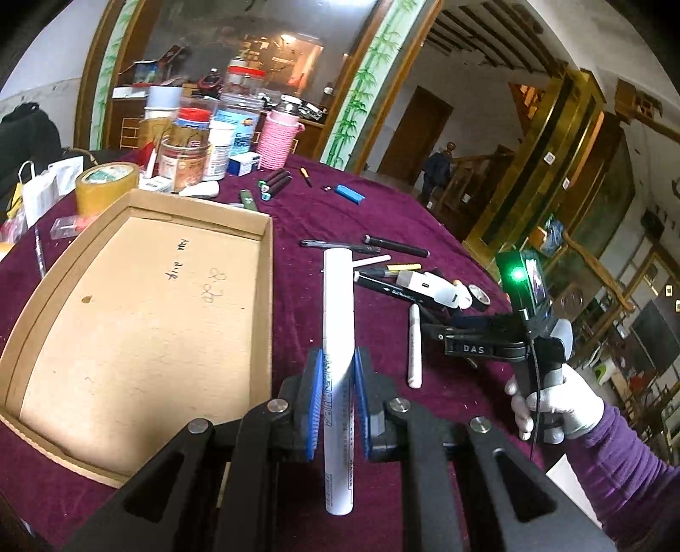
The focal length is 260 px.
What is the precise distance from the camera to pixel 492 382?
0.279 metres

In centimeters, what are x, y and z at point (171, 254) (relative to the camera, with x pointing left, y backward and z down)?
(18.1, -24.1, -3.4)

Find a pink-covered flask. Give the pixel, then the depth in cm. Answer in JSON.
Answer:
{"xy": [276, 136], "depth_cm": 50.2}

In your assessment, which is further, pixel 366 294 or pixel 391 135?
pixel 391 135

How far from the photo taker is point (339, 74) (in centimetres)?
103.0

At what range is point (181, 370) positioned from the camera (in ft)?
0.526

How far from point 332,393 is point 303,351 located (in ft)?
0.388

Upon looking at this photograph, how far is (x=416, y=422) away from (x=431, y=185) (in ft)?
11.702

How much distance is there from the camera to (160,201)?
0.847ft

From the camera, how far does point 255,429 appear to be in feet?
0.215

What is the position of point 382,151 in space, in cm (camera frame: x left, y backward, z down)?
(-83.8, -443.2, -253.8)

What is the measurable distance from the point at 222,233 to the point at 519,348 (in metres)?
0.351

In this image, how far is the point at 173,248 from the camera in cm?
24.8

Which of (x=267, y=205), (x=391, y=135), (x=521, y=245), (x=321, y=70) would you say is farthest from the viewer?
(x=391, y=135)

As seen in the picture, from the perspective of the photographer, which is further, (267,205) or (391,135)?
(391,135)

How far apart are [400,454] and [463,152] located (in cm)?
545.1

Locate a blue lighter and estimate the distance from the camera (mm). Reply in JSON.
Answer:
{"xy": [349, 194], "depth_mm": 583}

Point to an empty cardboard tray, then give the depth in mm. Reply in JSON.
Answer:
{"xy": [148, 319], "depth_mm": 176}

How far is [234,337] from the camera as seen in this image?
7.99 inches

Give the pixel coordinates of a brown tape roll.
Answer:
[106,187]

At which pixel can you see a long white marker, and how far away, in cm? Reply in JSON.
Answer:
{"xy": [337, 297], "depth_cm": 12.0}

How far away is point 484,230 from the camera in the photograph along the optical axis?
2.088 m
